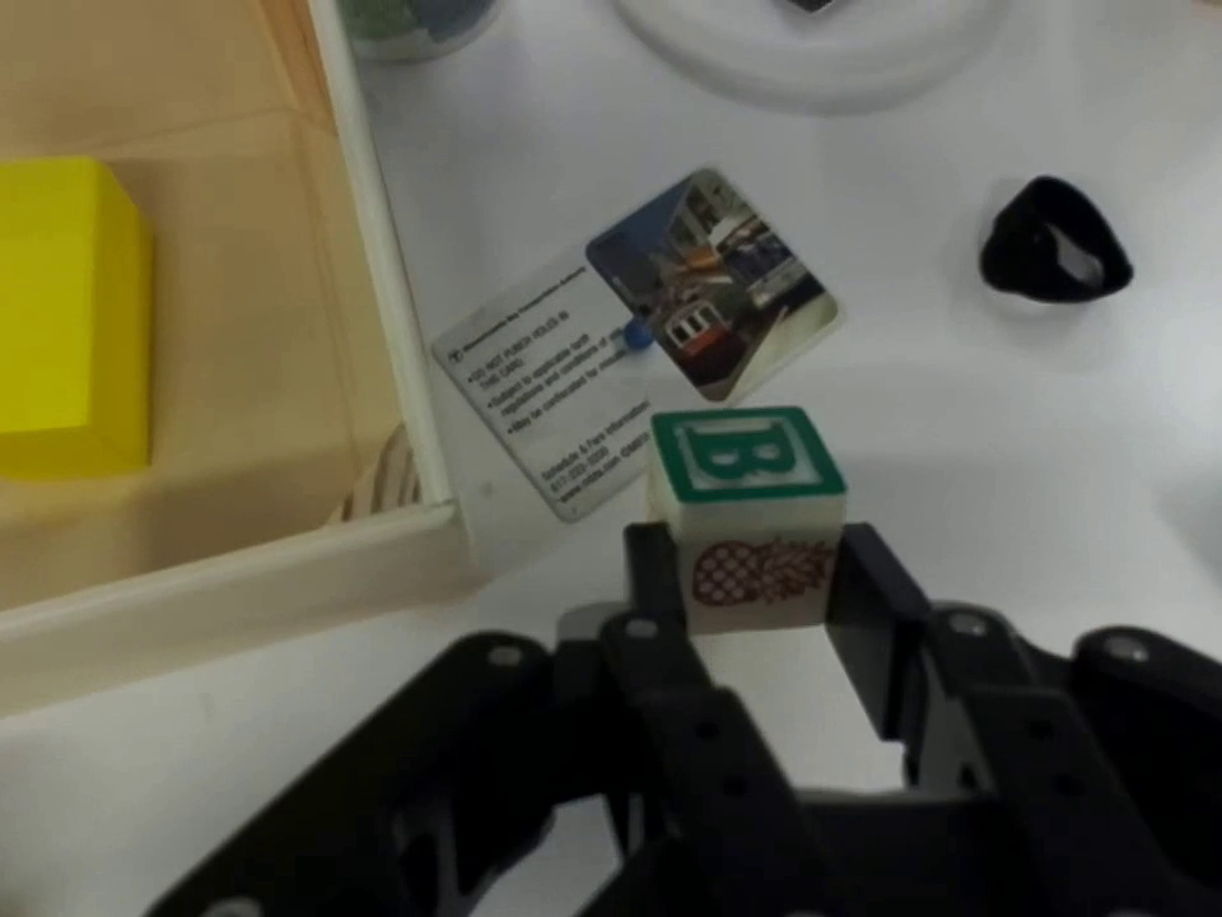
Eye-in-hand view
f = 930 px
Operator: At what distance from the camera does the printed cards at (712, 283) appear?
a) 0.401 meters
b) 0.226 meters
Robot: b)
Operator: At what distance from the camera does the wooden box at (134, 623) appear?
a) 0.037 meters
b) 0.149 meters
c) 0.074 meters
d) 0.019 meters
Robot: b)
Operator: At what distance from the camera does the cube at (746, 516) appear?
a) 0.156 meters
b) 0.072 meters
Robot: a)
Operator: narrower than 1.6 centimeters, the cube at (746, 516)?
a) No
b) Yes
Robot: a)
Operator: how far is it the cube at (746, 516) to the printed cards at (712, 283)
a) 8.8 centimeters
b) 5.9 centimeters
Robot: a)
